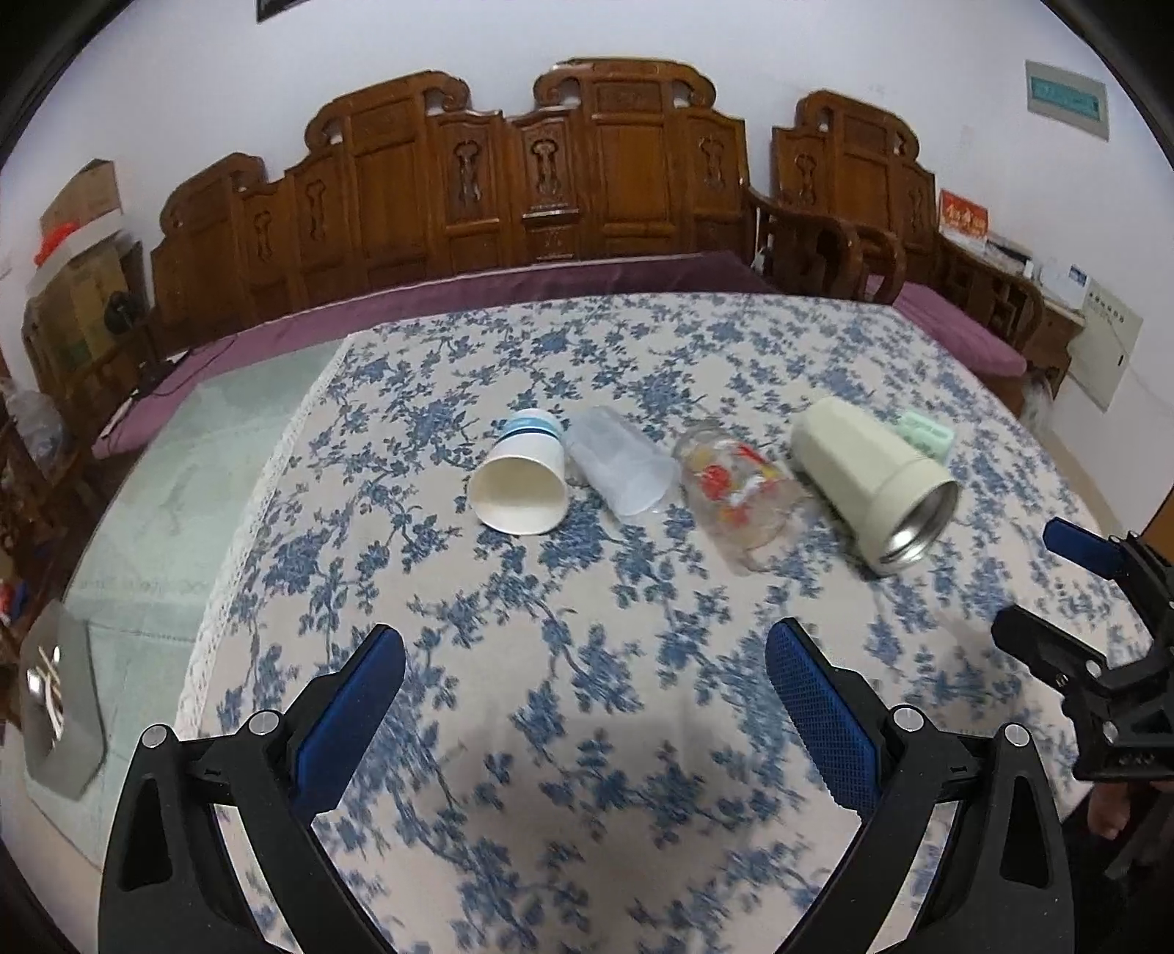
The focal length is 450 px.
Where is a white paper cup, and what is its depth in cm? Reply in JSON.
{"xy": [523, 481], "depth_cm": 30.5}
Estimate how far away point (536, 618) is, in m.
0.281
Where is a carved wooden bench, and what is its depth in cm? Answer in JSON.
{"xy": [558, 185], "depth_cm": 104.1}
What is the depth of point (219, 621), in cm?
27.1
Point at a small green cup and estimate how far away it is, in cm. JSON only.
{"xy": [927, 435], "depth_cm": 33.0}
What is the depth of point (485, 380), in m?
0.488
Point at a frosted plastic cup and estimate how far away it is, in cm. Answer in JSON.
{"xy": [623, 470], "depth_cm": 32.7}
